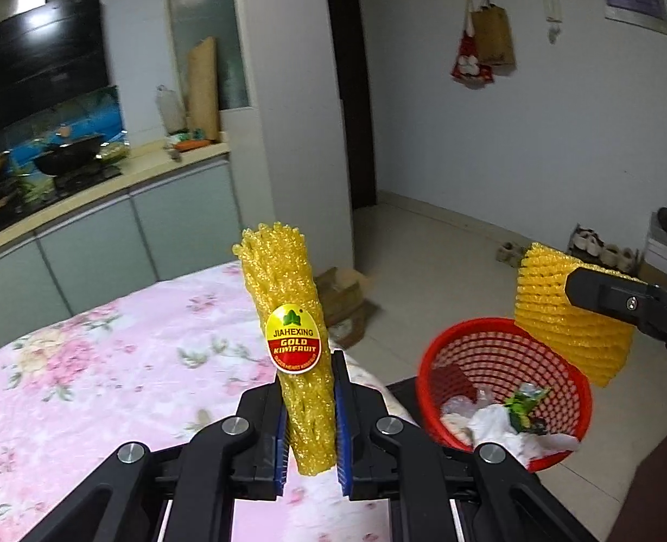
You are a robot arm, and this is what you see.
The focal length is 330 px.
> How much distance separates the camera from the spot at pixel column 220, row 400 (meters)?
0.288
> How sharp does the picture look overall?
It is a bit soft and grainy, though the main objects are clear enough to make out.
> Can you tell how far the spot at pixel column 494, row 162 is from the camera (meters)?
1.749
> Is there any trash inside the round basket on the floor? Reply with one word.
Yes
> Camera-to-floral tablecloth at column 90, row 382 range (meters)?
0.299
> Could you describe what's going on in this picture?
Black gripper jaws hold up a yellow foam mesh sleeve with a kiwifruit sticker, next to a table with a pink floral cover. Another piece of yellow mesh is held at the right, near a red basket with trash in it. Behind them are a kitchen counter with pale green cabinets, a tiled floor, some shoes and bags hanging on a white wall.
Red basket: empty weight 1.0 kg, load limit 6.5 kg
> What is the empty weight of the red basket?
1.0 kg
